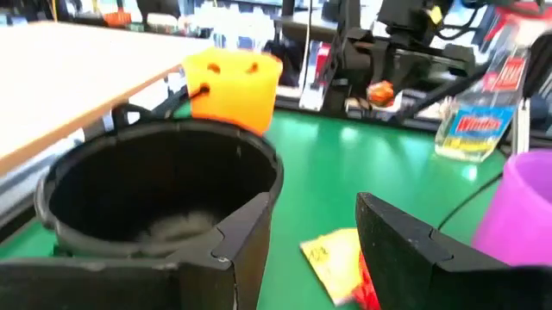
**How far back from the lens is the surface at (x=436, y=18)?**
About 13.6 in.

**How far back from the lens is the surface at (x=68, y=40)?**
About 36.4 in.

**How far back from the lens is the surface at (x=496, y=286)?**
About 1.6 in.

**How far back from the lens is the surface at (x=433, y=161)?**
About 21.0 in.

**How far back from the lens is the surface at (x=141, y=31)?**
About 67.3 in.

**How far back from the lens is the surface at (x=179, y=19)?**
About 73.4 in.

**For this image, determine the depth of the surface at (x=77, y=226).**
Depth: 8.2 in.

